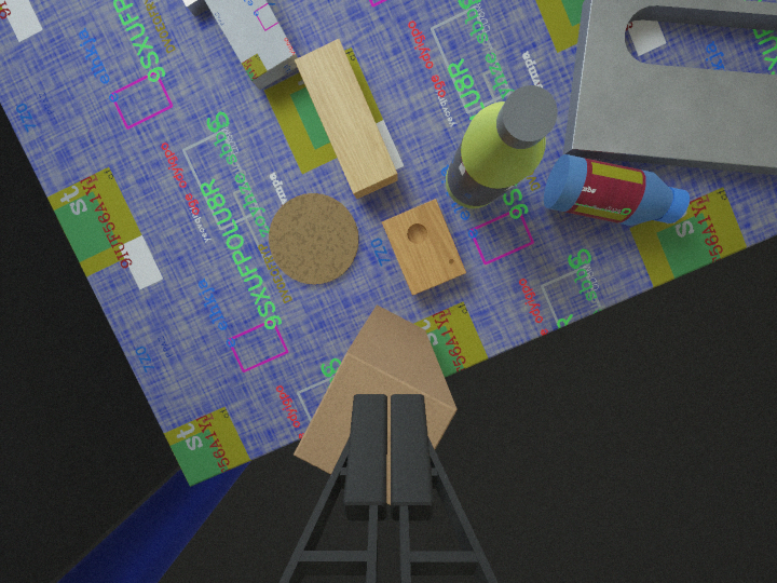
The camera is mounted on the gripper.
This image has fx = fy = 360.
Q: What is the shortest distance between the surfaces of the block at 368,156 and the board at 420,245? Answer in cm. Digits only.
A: 3.3
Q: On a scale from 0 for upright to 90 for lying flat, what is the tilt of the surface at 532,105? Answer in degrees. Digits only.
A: 90
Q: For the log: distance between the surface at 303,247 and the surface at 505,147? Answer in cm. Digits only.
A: 21.2
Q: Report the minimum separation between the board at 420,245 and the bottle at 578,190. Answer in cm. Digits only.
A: 9.0
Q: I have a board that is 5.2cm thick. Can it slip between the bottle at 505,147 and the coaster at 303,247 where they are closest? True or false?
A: True
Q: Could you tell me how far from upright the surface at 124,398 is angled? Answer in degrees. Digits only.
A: 0
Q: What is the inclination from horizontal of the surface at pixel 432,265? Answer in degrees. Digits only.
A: 0
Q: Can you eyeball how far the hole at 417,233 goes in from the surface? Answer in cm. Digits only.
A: 0.8
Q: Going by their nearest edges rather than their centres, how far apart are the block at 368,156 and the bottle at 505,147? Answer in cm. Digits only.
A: 4.6
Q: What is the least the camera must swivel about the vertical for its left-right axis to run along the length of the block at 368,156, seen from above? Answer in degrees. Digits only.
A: 66
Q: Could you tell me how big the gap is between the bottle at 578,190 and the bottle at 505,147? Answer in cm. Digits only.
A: 4.2
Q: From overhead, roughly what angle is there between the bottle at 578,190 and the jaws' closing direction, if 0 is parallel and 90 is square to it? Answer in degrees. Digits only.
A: 12
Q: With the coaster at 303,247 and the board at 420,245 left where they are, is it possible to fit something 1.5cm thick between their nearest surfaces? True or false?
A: True
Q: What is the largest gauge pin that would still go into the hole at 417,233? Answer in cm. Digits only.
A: 1.9
